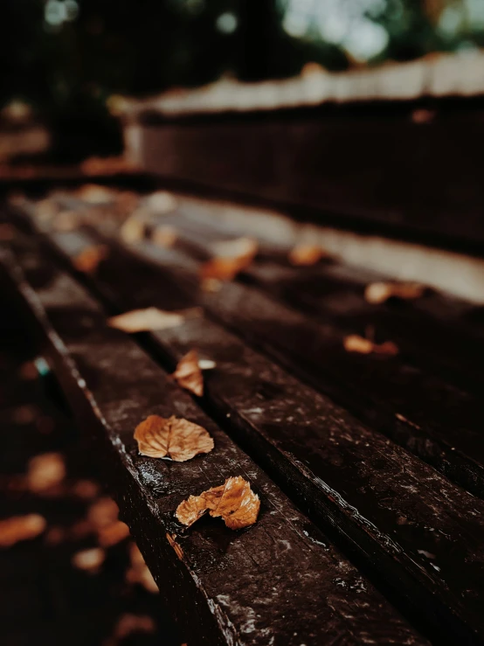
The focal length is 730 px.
From where the picture was taken, the curled autumn leaf at (148, 320) is about 61.4 centimetres away.
In terms of distance to the camera, between the scattered leaf debris at (223, 504) and the spot at pixel (382, 148) the larger belongs to the spot at pixel (382, 148).
From the look of it, the spot at pixel (305, 366) is 53.1 centimetres from the camera.
The camera is separated from the spot at pixel (334, 424) by 44.6 centimetres.
In this image, the depth of the spot at pixel (205, 494) is roughly 38.8 centimetres.
